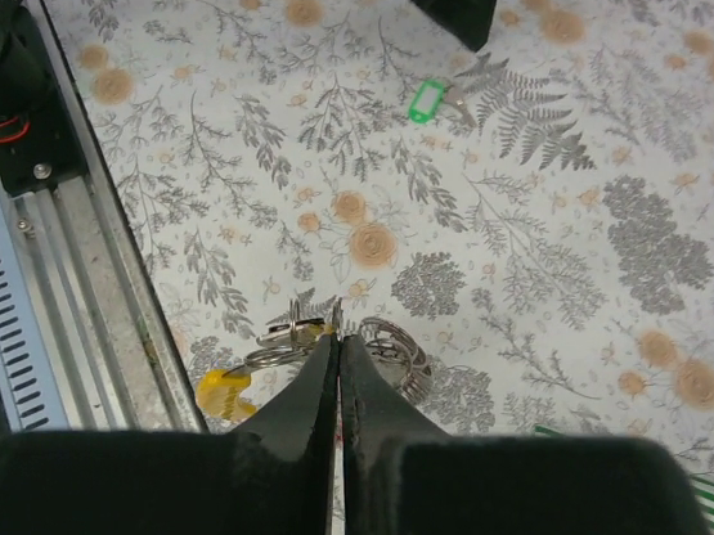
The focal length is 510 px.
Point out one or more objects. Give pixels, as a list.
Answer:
- yellow tag (225, 392)

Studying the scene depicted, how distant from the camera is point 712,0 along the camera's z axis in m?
0.546

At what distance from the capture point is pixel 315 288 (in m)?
0.419

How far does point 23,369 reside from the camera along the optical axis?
1.262 ft

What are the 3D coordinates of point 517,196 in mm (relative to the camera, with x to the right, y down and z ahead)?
(144, -64, 456)

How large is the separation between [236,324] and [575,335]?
27.9cm

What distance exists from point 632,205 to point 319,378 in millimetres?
446

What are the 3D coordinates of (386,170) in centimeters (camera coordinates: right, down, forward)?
(2.6, -8.7, 45.8)

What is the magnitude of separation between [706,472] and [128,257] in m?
0.493

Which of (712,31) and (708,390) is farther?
(712,31)

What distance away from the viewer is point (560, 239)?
44.5cm

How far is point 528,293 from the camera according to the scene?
42.7cm

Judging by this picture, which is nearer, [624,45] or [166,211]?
[166,211]

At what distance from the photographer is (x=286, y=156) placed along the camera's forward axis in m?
0.457

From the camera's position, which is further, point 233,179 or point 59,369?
point 233,179

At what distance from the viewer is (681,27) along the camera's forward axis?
531mm

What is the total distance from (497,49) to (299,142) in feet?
0.734

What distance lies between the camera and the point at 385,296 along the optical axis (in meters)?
0.419
